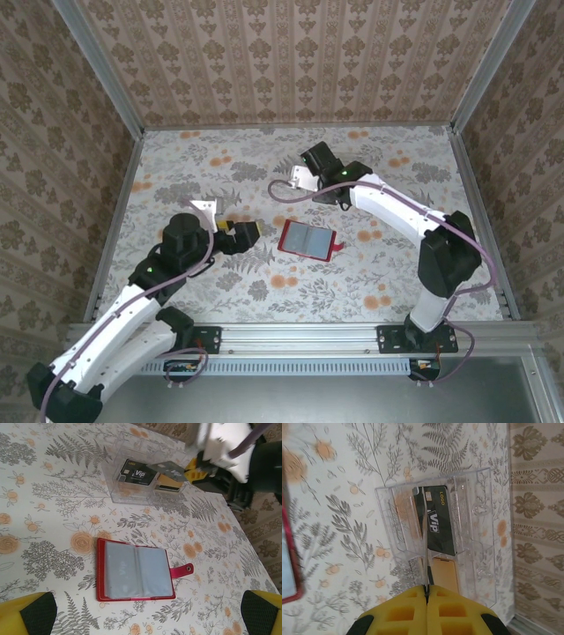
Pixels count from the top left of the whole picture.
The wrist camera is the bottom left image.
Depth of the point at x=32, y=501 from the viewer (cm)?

30.7

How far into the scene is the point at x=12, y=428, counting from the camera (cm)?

35.4

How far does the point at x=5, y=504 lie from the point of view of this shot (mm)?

282

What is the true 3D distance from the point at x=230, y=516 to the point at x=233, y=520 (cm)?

1.9

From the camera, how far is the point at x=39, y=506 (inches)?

12.2

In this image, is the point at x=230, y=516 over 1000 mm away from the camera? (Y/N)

N

